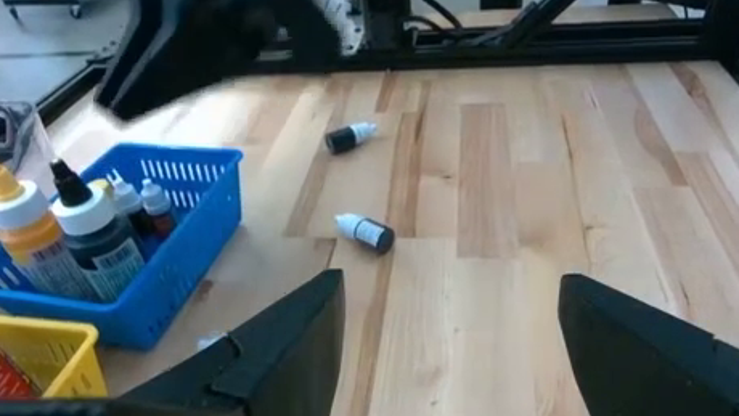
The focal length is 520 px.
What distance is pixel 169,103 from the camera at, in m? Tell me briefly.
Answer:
About 0.287 m.
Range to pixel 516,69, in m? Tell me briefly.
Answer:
Somewhere near 0.562 m.
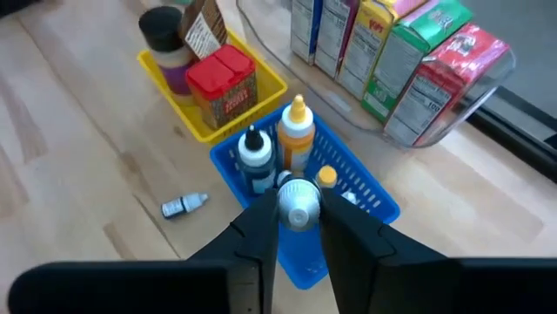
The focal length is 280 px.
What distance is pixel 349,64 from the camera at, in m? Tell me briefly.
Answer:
About 0.335 m.
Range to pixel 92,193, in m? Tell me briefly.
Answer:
Somewhere near 0.315 m.
